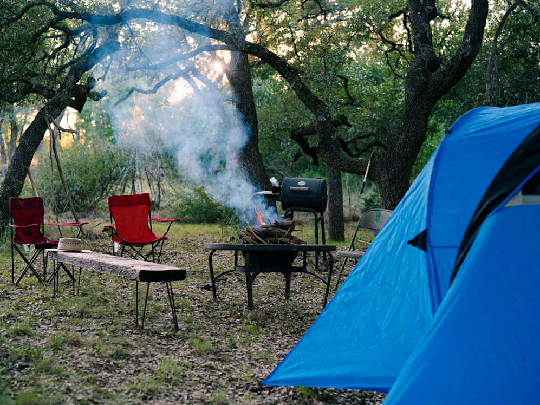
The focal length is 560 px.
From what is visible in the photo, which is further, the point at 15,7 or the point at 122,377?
the point at 15,7

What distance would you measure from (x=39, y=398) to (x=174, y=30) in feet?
26.6

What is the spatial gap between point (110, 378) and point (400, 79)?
10.6 m

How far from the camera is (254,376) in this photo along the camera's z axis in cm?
315

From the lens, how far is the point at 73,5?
7.65 metres

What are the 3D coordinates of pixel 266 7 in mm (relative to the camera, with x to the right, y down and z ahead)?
(-53, -3221, 9186)

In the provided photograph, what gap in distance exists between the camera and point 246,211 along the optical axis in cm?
884

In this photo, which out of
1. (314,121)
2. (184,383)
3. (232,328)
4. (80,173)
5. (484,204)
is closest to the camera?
(484,204)

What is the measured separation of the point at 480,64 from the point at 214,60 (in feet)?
16.5

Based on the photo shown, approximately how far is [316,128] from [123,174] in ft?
21.2

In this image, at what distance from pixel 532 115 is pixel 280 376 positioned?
1.84 metres

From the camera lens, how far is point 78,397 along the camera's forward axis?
2.70 m

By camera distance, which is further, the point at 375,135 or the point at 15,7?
the point at 375,135

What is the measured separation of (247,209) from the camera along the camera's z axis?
8.75 meters

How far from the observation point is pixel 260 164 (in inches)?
381

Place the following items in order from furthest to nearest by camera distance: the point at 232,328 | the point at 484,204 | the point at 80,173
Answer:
the point at 80,173, the point at 232,328, the point at 484,204

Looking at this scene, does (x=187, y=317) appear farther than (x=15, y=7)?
No

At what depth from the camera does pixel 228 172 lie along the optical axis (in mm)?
10341

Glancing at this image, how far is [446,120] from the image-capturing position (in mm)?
11659

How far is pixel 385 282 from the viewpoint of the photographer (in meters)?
3.02

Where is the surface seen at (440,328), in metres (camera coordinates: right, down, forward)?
(0.63, 0.47, 2.07)

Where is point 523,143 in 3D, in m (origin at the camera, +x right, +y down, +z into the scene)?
(1.02, -0.24, 2.25)

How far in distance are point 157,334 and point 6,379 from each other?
1239 millimetres
